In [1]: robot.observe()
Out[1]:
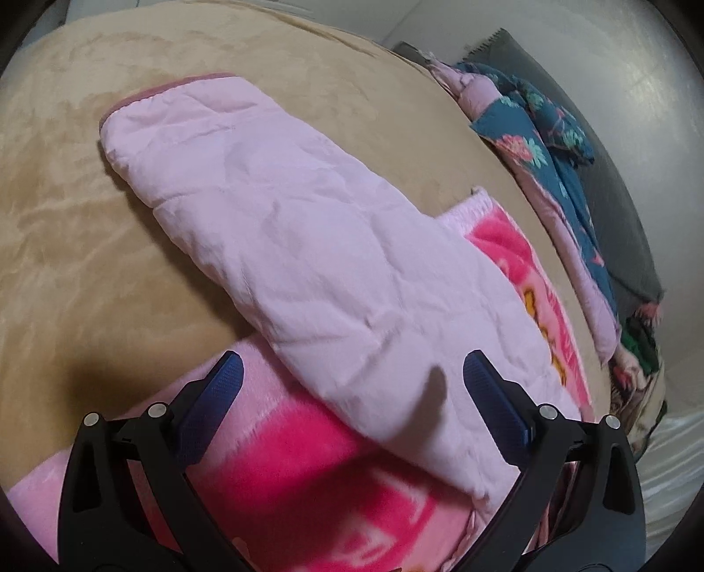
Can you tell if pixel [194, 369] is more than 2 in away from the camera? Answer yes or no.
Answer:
Yes.
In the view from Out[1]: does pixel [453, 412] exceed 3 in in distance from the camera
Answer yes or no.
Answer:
Yes.
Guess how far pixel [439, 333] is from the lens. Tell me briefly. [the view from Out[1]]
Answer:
It's roughly 5.4 in from the lens.
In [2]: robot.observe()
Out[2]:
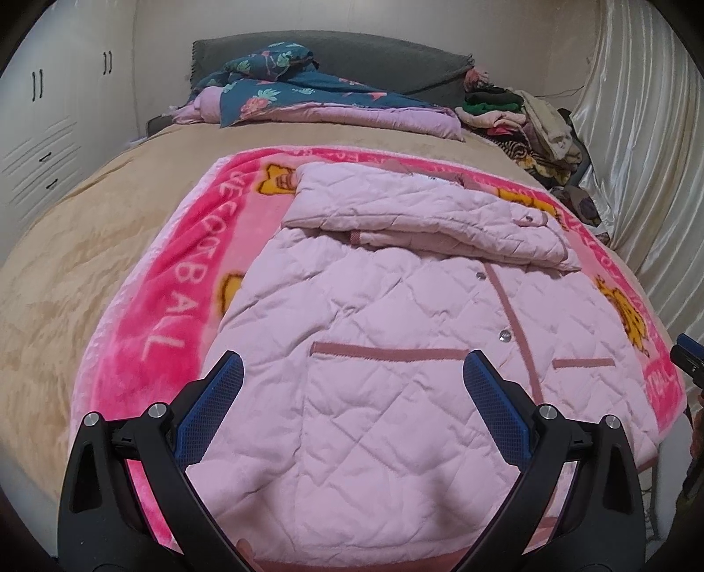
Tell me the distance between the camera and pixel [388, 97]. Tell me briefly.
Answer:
That's 46.2 in.
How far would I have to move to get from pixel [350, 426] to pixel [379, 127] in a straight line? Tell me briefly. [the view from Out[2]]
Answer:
The distance is about 49.8 in.
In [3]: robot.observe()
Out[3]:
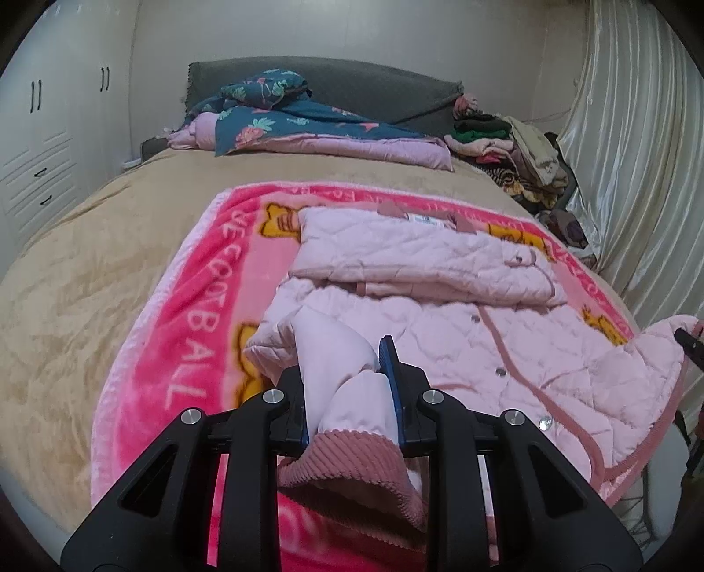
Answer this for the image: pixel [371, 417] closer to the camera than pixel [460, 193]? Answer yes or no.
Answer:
Yes.
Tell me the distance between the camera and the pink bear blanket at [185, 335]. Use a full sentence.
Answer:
The camera is 11.3 in from the pink bear blanket at [185, 335].
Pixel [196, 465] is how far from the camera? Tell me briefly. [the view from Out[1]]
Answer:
Roughly 3.1 in.
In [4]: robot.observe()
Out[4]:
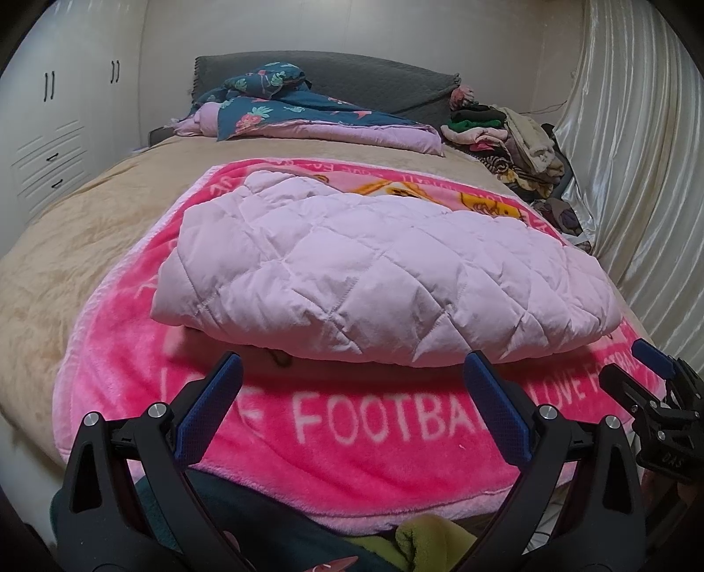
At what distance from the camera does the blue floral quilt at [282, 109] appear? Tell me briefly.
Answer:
That's 46.5 in.
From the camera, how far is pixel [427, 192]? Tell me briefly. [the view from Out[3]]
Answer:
I'd estimate 36.6 in.
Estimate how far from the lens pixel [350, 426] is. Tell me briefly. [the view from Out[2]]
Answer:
Somewhere near 6.8 in.
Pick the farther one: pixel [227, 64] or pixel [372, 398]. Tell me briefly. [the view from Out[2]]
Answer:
Pixel [227, 64], by depth.
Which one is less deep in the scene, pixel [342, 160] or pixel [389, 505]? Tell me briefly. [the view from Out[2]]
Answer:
That would be pixel [389, 505].
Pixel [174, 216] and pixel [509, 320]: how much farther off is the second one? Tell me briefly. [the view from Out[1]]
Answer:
About 3.2 in.
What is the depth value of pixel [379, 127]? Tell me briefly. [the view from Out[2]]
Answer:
Roughly 44.4 in from the viewpoint.
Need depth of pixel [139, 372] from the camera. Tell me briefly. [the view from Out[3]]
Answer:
Approximately 9.0 in.
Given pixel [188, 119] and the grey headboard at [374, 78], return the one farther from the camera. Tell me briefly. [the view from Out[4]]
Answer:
the grey headboard at [374, 78]
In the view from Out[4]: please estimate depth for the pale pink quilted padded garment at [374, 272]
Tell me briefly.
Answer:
Its depth is about 8.6 in.
